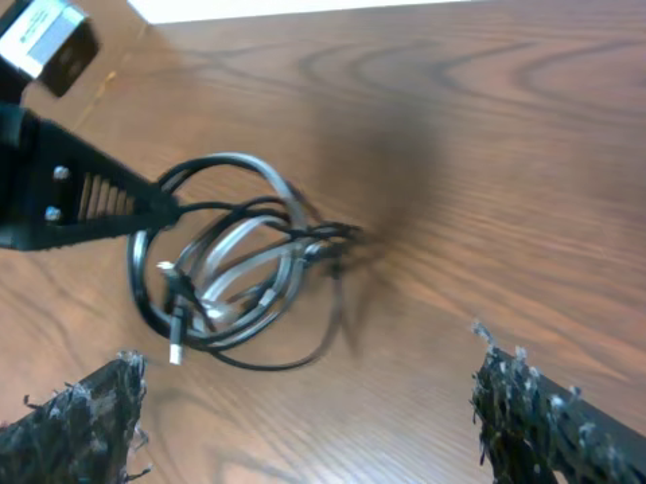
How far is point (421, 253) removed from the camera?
40.4 cm

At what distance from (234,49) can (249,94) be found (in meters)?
0.130

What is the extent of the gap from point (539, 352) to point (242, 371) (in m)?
0.267

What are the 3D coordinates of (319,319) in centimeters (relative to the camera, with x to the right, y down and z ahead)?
(-0.4, 7.5, 42.4)

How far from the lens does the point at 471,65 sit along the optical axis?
1.538 feet

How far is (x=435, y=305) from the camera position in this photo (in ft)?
1.239

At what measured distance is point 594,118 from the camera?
0.385m

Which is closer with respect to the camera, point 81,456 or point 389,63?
point 81,456

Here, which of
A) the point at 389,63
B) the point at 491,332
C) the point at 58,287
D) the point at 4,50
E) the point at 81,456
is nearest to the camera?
the point at 81,456

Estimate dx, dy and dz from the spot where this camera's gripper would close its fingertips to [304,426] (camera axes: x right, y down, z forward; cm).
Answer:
(-1.0, 12.9, 29.0)

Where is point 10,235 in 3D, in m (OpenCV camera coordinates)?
(-0.150, -0.003, 0.198)

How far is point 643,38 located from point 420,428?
0.385m

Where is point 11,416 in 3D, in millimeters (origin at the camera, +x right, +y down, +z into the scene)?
(-436, 244, 580)

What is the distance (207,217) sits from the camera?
55.9 centimetres

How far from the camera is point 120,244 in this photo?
0.626m

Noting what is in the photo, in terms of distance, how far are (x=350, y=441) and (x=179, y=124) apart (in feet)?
1.783

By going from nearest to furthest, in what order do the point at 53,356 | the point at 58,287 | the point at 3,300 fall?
the point at 53,356 → the point at 58,287 → the point at 3,300

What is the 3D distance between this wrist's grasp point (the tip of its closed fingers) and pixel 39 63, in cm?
21.0

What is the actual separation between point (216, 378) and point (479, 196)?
315mm

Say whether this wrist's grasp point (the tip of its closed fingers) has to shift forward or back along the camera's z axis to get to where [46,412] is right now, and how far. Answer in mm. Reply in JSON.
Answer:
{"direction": "back", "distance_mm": 22}

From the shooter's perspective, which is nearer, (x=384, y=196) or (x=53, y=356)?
(x=384, y=196)

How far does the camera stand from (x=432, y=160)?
44.0 centimetres

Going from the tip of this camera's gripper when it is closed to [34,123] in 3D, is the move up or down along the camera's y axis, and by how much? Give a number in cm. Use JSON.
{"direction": "up", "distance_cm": 9.1}

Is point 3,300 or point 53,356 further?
point 3,300

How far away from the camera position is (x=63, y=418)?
72 mm

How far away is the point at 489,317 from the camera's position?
35.5 cm

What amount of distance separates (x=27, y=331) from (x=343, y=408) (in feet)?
1.798
